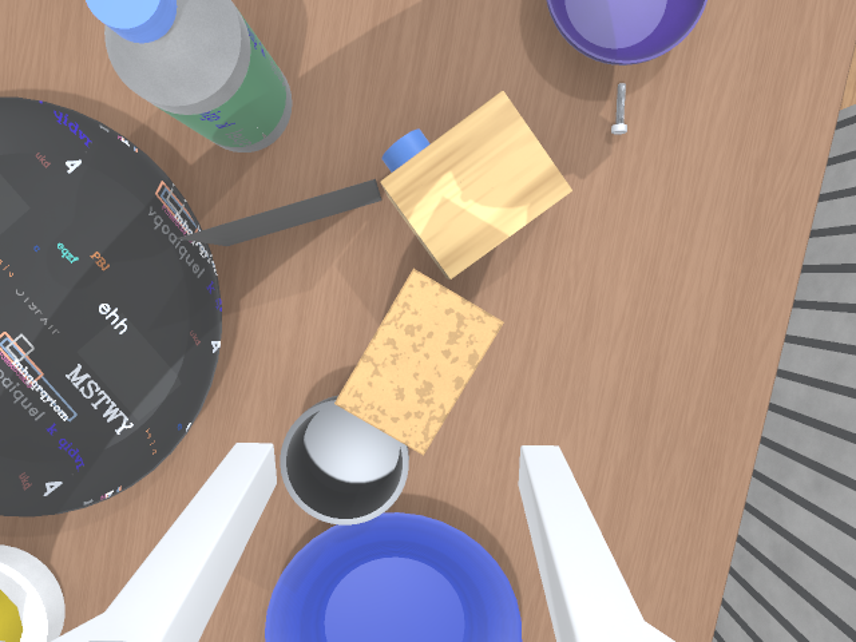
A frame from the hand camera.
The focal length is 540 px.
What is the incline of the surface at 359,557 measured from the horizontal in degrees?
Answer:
24 degrees
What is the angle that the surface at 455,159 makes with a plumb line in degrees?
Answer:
90 degrees
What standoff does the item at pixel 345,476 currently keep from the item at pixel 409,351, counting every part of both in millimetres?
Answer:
20 mm
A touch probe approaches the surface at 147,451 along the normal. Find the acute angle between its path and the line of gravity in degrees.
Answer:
35 degrees
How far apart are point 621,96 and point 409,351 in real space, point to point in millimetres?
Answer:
234 mm
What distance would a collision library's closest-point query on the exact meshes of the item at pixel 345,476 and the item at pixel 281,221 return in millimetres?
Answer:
110 mm
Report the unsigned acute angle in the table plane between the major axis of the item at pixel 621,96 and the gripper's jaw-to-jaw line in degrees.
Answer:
89 degrees
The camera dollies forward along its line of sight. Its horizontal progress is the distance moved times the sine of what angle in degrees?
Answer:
5 degrees
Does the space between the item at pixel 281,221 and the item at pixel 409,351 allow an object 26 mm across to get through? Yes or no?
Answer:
Yes
